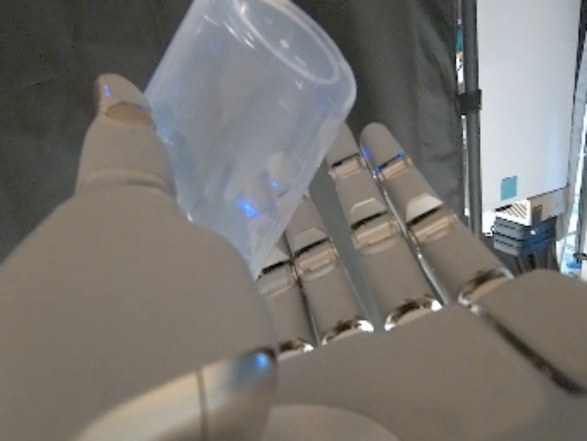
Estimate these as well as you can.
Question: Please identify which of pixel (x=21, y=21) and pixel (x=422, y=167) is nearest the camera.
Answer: Comparing pixel (x=21, y=21) and pixel (x=422, y=167), the smaller distance from the camera belongs to pixel (x=21, y=21).

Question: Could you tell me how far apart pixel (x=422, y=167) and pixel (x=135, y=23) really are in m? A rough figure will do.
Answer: The Euclidean distance from pixel (x=422, y=167) to pixel (x=135, y=23) measures 0.40 m.

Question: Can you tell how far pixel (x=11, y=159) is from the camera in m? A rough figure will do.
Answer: In this image, the depth of pixel (x=11, y=159) is roughly 0.43 m.

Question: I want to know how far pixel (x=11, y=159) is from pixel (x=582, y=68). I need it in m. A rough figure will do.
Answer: The real-world distance between pixel (x=11, y=159) and pixel (x=582, y=68) is approximately 1.70 m.

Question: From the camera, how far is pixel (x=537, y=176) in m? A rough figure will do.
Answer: The distance between the lens and pixel (x=537, y=176) is 1.47 m.

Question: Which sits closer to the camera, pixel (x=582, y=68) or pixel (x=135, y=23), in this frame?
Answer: Of pixel (x=582, y=68) and pixel (x=135, y=23), nearest the camera position is pixel (x=135, y=23).

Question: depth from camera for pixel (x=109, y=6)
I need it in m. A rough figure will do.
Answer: Along the camera's viewing axis, pixel (x=109, y=6) is 0.42 m out.

